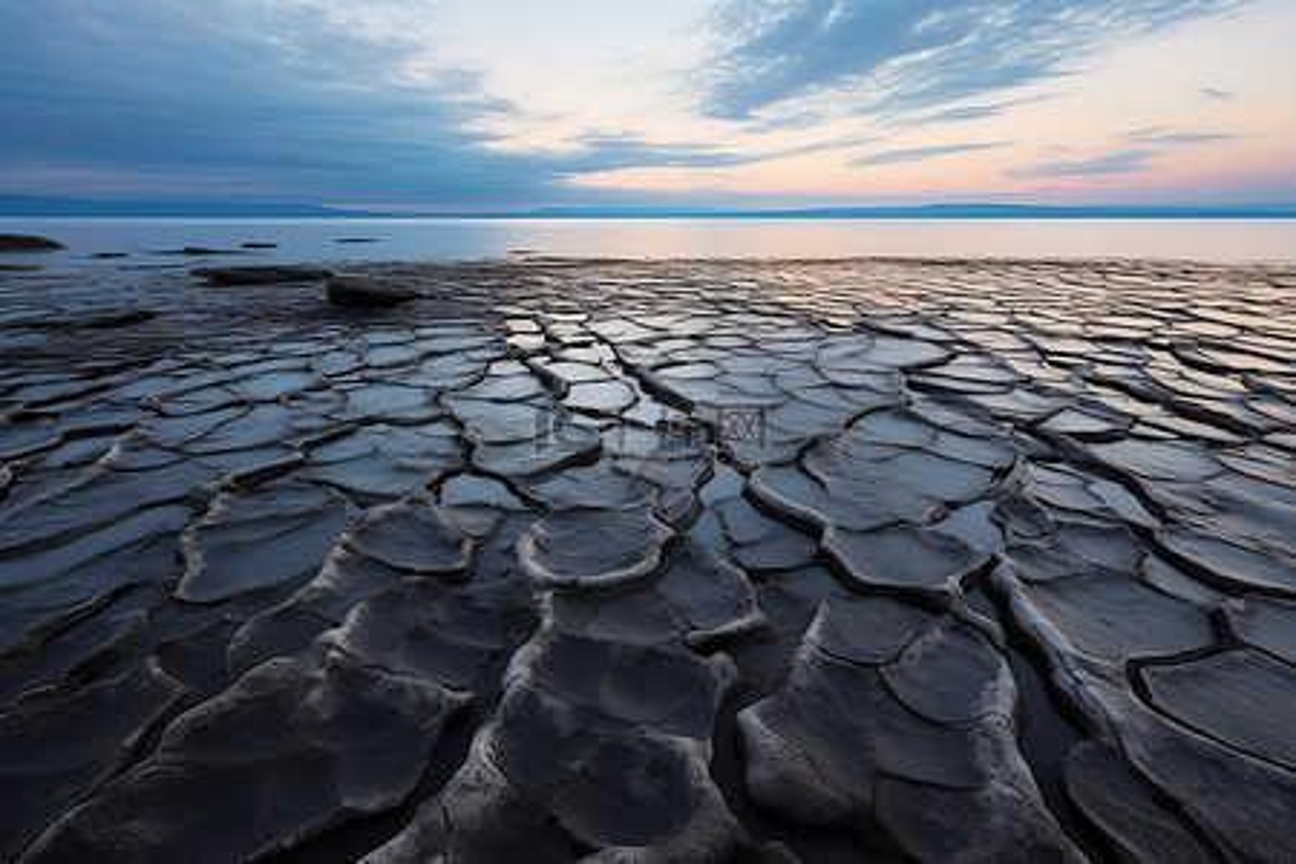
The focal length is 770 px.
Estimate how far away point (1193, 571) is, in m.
2.258
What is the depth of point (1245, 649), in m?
2.022
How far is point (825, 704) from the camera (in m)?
1.893
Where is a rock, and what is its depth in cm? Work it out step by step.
Location: (591, 548)
Edges: (519, 554), (669, 537)
Size in pixels = sqrt((669 - 519)**2 + (554 - 537)**2) = 151 px
Physical size ~ 46.6 cm
Distance from the camera = focal length * physical size / size in pixels = 770 * 46.6 / 151 = 237.6 cm
